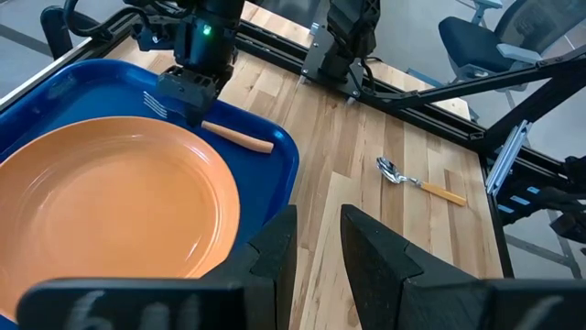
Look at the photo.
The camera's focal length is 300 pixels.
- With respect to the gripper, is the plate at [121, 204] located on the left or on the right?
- Left.
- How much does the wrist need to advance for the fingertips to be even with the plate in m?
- Roughly 0.215 metres.
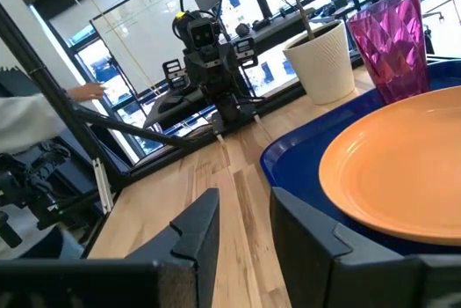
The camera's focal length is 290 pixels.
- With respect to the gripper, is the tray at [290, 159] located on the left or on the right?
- Right.
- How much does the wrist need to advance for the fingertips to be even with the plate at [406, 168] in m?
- Roughly 0.204 metres.
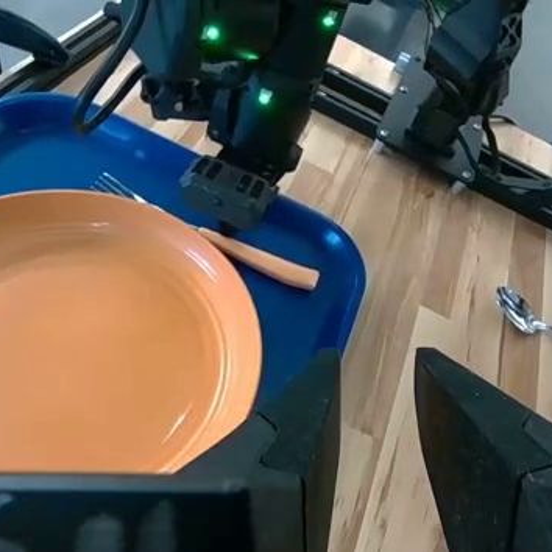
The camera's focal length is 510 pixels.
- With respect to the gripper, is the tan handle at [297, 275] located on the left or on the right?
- Left.
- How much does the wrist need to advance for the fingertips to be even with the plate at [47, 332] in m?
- Roughly 0.221 metres.
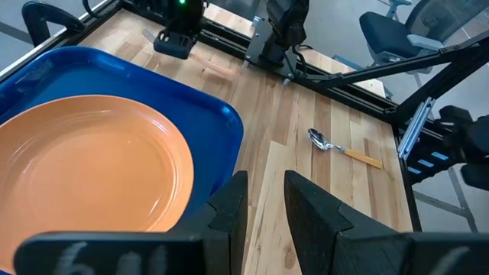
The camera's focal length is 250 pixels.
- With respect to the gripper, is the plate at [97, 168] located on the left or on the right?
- Left.
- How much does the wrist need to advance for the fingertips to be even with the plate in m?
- Roughly 0.214 metres.
